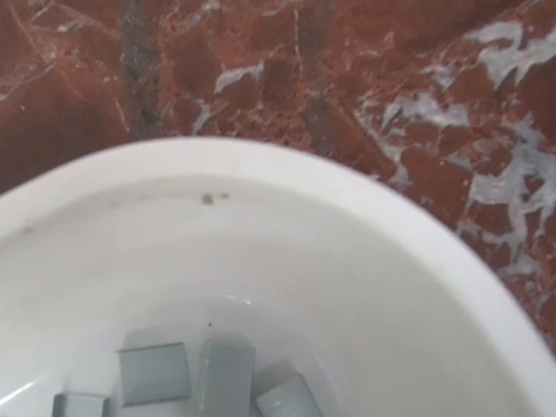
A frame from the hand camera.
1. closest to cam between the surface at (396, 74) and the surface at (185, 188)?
the surface at (185, 188)
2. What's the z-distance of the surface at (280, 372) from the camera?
about 127 mm
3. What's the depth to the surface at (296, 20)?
about 155 mm
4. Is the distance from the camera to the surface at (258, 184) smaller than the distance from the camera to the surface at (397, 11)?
yes
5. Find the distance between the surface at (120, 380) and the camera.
about 120 mm
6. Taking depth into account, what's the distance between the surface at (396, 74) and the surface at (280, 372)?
about 83 mm
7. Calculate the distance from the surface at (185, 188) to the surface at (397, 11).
about 107 mm
